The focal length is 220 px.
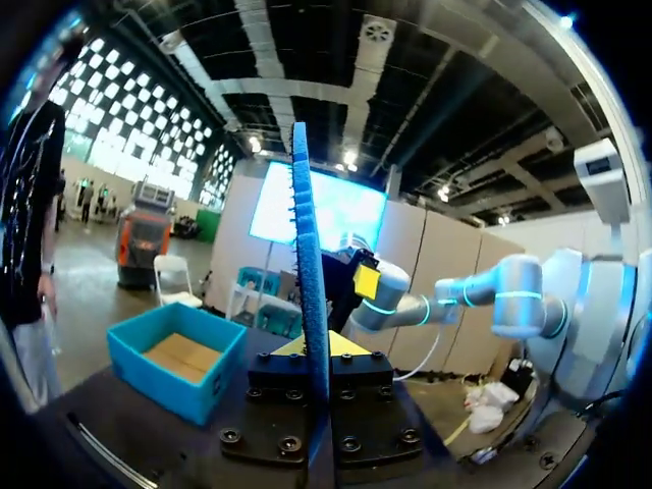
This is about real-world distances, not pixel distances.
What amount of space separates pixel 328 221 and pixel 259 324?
114.7cm

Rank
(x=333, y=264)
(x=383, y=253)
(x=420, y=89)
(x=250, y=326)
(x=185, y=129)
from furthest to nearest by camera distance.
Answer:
1. (x=185, y=129)
2. (x=420, y=89)
3. (x=383, y=253)
4. (x=250, y=326)
5. (x=333, y=264)

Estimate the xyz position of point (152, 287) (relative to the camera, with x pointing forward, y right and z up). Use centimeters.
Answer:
(256.6, -271.4, -60.3)

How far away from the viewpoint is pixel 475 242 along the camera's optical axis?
6.709 ft

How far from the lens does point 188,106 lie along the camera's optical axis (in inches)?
190.23

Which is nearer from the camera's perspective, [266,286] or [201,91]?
[266,286]

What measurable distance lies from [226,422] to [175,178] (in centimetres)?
740.4

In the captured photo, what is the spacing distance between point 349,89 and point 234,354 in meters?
5.167

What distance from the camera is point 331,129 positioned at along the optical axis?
5.661 meters

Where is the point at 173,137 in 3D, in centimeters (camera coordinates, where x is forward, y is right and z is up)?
(482.6, -470.5, 352.1)

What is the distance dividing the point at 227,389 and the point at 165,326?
328 mm

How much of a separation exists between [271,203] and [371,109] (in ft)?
14.392

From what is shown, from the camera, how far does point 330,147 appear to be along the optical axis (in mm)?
6355

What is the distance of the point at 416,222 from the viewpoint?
2.086m

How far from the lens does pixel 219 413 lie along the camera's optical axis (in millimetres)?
378

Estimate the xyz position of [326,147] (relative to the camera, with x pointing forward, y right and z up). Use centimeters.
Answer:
(635.1, 7.3, 327.5)

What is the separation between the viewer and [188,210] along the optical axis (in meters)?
6.293

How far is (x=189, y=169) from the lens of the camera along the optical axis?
6004 millimetres

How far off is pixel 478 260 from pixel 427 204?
5.456 m

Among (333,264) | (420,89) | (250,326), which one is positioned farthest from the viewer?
(420,89)

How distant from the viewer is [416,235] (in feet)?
6.831

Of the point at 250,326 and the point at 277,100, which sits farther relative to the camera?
the point at 277,100

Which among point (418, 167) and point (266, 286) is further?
point (418, 167)
